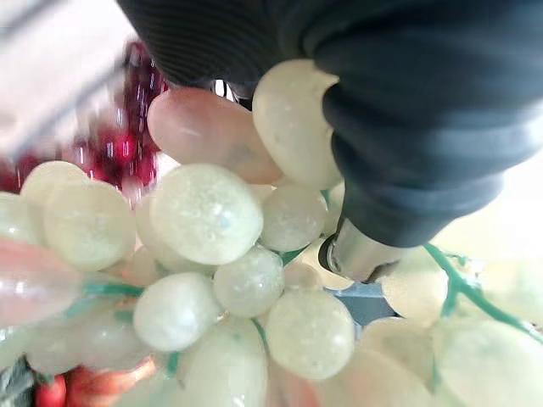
camera to pixel (x=396, y=270) distance pls
(in inches)

roughly 3.4 inches

camera to pixel (x=446, y=348) distance pls
(in inches)

roughly 3.0 inches

camera to pixel (x=282, y=58) distance pls
(in inches)

roughly 2.5 inches

camera to pixel (x=356, y=339) distance pls
(in inches)

roughly 3.4 inches

